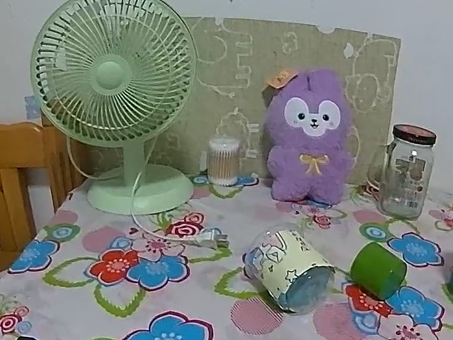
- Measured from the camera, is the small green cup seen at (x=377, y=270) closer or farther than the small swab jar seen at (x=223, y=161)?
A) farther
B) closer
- B
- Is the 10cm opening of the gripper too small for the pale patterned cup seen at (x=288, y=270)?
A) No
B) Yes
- A
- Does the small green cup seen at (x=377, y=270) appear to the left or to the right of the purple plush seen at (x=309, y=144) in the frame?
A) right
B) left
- A
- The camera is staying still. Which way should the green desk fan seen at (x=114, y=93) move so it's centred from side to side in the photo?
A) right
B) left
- A
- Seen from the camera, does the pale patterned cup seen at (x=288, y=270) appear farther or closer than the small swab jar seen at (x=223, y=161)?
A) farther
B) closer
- B
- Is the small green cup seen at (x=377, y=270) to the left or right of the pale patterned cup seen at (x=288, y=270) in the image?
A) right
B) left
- A
